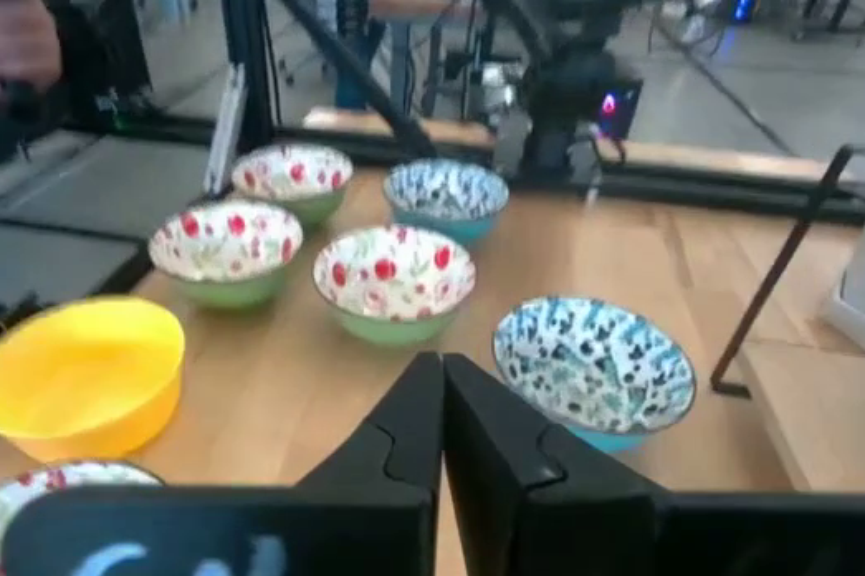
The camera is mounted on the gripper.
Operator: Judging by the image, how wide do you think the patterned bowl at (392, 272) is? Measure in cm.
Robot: 11.7
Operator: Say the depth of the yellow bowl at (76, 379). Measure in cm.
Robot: 36.7
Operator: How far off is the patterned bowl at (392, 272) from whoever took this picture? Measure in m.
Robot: 0.458
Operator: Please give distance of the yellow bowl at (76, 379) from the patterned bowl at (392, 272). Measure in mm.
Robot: 245
